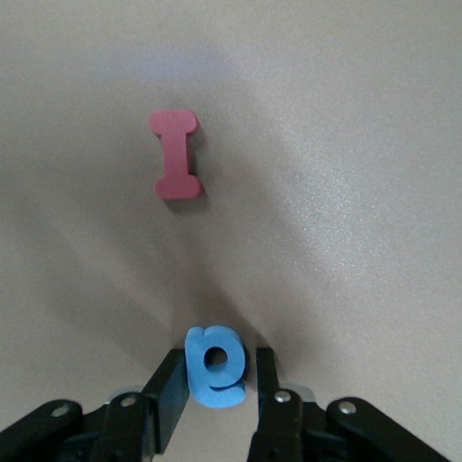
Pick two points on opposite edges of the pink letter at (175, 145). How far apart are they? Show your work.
True size ≈ 3.1 cm
Endpoints: (173, 110), (179, 198)
Size in the image = √((179 − 173)² + (198 − 110)²) = 88 px
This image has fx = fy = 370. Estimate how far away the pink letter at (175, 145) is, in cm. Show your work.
Depth = focal length × true size ÷ size in the image = 370 × 3.1 ÷ 88 = 13.0 cm
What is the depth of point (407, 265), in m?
0.15
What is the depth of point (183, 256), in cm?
14.8
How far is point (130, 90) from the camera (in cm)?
13.8
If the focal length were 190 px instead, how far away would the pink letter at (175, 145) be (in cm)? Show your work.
Depth = focal length × true size ÷ size in the image = 190 × 3.1 ÷ 88 = 6.7 cm
